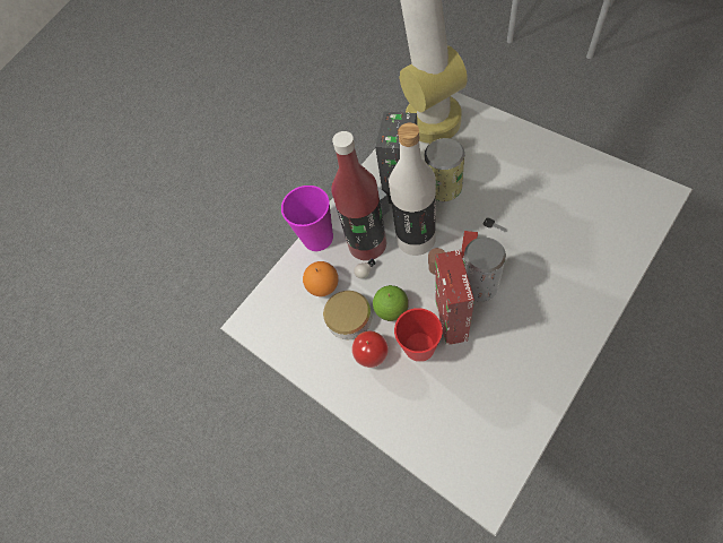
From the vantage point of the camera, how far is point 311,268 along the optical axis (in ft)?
3.05

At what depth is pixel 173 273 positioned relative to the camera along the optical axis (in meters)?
2.15

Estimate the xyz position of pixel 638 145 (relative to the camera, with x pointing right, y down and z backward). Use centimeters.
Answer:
(115.7, -52.6, -213.9)

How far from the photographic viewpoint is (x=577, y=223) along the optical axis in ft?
3.18

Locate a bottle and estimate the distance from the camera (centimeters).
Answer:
(412,196), 81.4 centimeters

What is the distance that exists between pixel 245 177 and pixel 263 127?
11.69 inches

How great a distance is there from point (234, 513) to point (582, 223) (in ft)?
4.64

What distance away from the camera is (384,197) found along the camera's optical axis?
0.99 metres

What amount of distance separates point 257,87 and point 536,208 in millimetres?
1990

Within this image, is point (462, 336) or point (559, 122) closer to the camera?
point (462, 336)

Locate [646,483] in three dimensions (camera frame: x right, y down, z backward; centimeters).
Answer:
(87.5, 65.0, -157.3)

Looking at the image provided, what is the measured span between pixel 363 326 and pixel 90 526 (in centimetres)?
145.3

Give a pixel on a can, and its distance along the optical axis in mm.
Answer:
[446, 166], 933 mm

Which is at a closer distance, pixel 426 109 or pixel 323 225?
pixel 323 225

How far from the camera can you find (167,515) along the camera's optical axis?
1.71m

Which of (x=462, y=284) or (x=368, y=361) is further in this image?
(x=368, y=361)

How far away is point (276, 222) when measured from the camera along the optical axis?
2.20 meters

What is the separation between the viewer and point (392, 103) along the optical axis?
242.5cm

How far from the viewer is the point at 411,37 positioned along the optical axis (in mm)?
929

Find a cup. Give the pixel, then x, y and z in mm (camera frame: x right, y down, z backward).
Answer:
(306,212), at (-107, -116, -1001)
